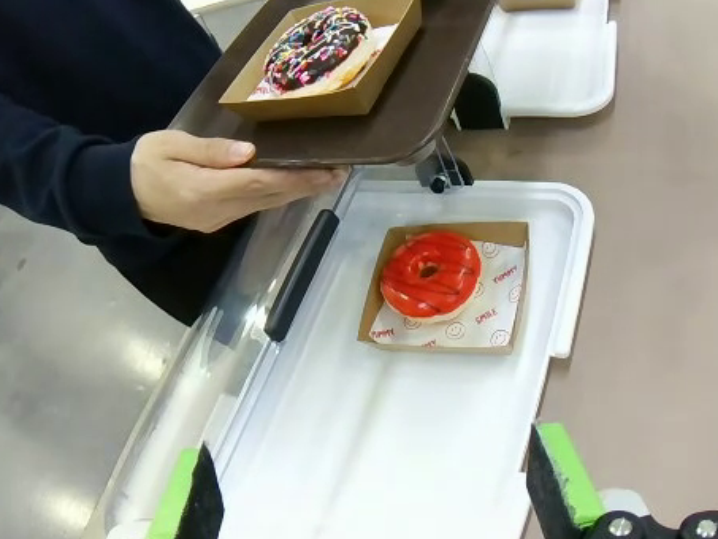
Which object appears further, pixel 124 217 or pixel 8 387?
pixel 8 387

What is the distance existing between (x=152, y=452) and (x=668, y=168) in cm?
53.2

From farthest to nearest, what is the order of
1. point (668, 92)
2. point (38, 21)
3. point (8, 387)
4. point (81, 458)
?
1. point (8, 387)
2. point (81, 458)
3. point (668, 92)
4. point (38, 21)

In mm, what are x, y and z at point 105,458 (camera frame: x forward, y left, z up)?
(1768, 871, -650)

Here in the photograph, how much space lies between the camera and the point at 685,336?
42.5 centimetres

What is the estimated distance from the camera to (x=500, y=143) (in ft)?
2.059

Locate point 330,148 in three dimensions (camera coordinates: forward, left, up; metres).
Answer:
(0.369, 0.019, 0.079)

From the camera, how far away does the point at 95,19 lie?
559 mm

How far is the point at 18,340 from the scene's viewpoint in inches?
92.44

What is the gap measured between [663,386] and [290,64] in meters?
0.388

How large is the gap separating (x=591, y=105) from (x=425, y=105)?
1.025ft

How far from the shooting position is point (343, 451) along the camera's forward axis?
1.561 feet

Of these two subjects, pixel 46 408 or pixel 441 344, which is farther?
pixel 46 408

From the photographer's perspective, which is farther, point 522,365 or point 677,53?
point 677,53

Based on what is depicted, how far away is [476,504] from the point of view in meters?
0.408

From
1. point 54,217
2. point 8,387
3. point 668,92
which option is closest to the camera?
point 54,217

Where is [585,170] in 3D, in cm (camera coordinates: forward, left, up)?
(56.0, -23.6, 10.3)

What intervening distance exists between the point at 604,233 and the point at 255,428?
1.239ft

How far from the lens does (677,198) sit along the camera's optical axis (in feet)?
1.636

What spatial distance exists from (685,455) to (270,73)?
1.432 feet

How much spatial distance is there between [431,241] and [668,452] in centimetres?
28.3

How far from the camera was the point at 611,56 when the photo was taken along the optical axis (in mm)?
605

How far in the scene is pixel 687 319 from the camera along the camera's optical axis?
1.419 ft
